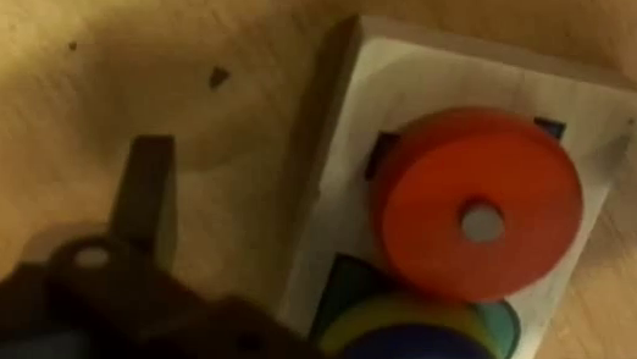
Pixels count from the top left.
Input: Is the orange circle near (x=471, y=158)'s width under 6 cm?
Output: yes
